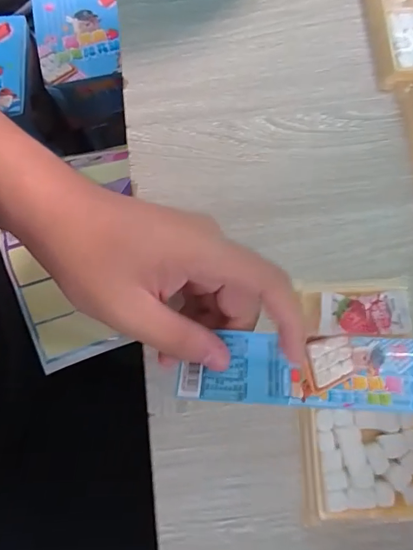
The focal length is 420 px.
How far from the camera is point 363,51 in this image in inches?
12.24

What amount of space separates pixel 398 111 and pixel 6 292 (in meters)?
0.38

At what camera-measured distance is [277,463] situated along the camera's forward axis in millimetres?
261

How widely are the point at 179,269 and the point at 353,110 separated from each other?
206mm

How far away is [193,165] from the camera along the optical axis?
11.73 inches

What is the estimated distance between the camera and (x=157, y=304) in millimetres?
206

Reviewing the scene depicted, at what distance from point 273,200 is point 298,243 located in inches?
1.40

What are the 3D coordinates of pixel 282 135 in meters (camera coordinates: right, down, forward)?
(0.059, -0.110, 0.301)

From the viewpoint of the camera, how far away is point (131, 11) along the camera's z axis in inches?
12.69

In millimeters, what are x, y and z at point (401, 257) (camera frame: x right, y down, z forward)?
(136, -16, 282)

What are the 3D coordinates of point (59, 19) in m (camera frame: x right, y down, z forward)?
(-0.222, -0.402, 0.610)

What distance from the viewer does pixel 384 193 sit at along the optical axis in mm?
291

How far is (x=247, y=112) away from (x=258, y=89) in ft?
0.08

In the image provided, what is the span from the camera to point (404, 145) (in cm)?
29.5

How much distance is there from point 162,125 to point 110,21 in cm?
42.9

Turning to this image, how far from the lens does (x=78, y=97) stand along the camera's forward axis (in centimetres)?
63.1

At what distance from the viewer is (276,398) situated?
0.712 ft
